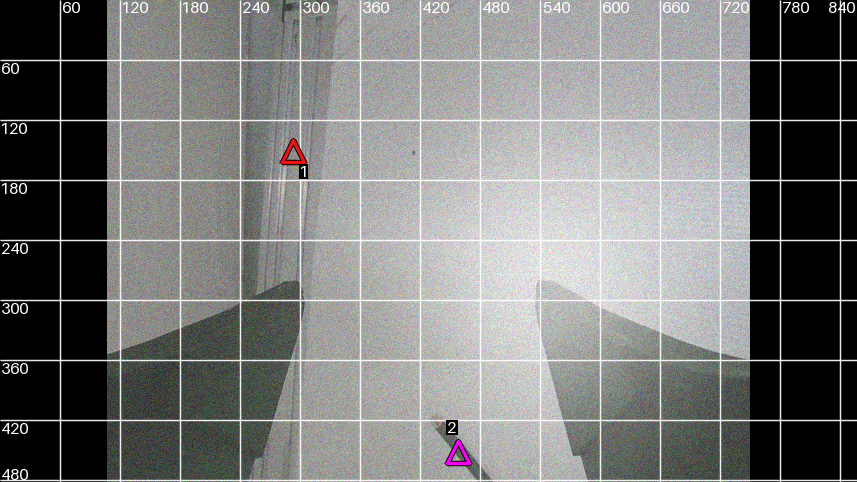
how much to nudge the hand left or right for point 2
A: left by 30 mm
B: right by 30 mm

B

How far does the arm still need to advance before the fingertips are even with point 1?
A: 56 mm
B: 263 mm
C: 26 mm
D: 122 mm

B

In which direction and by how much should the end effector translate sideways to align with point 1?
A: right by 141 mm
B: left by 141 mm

B

